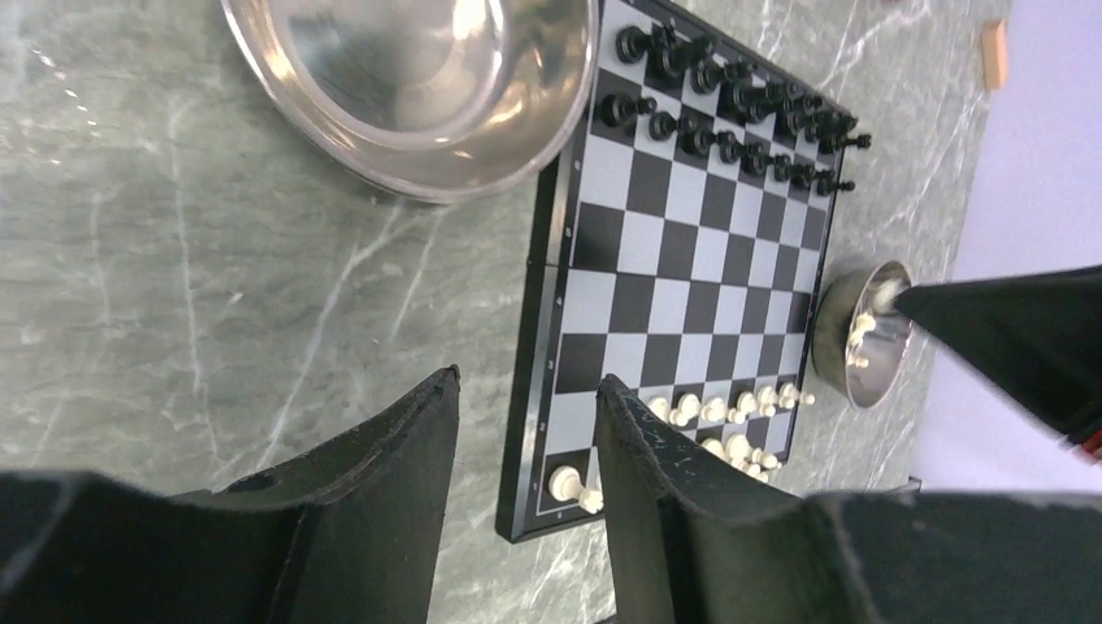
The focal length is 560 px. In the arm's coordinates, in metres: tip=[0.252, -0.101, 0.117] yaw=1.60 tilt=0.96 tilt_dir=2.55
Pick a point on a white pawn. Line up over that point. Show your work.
White pawn: pixel (568, 490)
Going straight down, the gripper lands at: (368, 324)
Error right in the image ≈ 0.093 m
Error up in the image ≈ -0.093 m
Image right, in the arm's axes = (cos(yaw), sin(yaw)) = (cos(1.60), sin(1.60)) = (-0.029, 1.000)
Image up, in the arm's axes = (-sin(yaw), cos(yaw)) = (-1.000, -0.029)
Move = error right * image right + error up * image up = 0.093 * (-0.029, 1.000) + (-0.093) * (-1.000, -0.029) = (0.090, 0.096) m
New position = tip + move = (0.252, -0.101) + (0.090, 0.096) = (0.342, -0.005) m
Length of the move = sqrt(0.090^2 + 0.096^2) = 0.132 m
Lined up to begin with (within 0.02 m)? 0.132 >= 0.02, so no
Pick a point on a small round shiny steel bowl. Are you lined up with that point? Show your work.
Small round shiny steel bowl: pixel (434, 87)
Going straight down, the gripper lands at: (368, 324)
Error right in the image ≈ 0.029 m
Error up in the image ≈ 0.096 m
Image right, in the arm's axes = (cos(yaw), sin(yaw)) = (cos(1.60), sin(1.60)) = (-0.029, 1.000)
Image up, in the arm's axes = (-sin(yaw), cos(yaw)) = (-1.000, -0.029)
Move = error right * image right + error up * image up = 0.029 * (-0.029, 1.000) + 0.096 * (-1.000, -0.029) = (-0.097, 0.026) m
New position = tip + move = (0.252, -0.101) + (-0.097, 0.026) = (0.155, -0.075) m
Length of the move = sqrt((-0.097)^2 + 0.026^2) = 0.100 m
Lined up (within 0.02 m)? 0.100 >= 0.02, so no
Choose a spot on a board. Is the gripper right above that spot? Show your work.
Board: pixel (679, 241)
Going straight down, the gripper lands at: (368, 324)
Error right in the image ≈ 0.176 m
Error up in the image ≈ 0.034 m
Image right, in the arm's axes = (cos(yaw), sin(yaw)) = (cos(1.60), sin(1.60)) = (-0.029, 1.000)
Image up, in the arm's axes = (-sin(yaw), cos(yaw)) = (-1.000, -0.029)
Move = error right * image right + error up * image up = 0.176 * (-0.029, 1.000) + 0.034 * (-1.000, -0.029) = (-0.039, 0.175) m
New position = tip + move = (0.252, -0.101) + (-0.039, 0.175) = (0.213, 0.074) m
Length of the move = sqrt((-0.039)^2 + 0.175^2) = 0.179 m
Lined up (within 0.02 m)? 0.179 >= 0.02, so no
